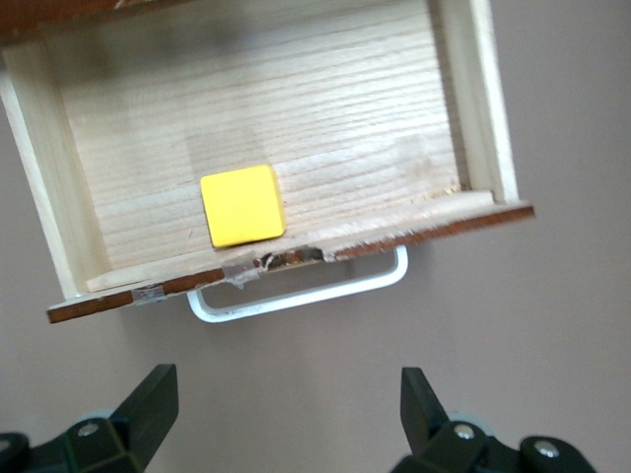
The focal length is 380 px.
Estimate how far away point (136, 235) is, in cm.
30.9
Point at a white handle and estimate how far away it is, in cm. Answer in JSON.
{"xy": [209, 314], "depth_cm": 28.6}
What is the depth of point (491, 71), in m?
0.254
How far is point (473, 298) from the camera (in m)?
0.433
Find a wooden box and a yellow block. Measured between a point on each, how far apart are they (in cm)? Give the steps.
Wooden box: pixel (369, 101), depth ≈ 30.3 cm
Yellow block: pixel (242, 197), depth ≈ 26.0 cm
Offset across the image ≈ 12.3 cm
Depth offset = 30.3 − 26.0 = 4.3 cm
Distance = √(offset across the image² + depth offset²) = √(12.3² + 4.3²) = 13.0 cm
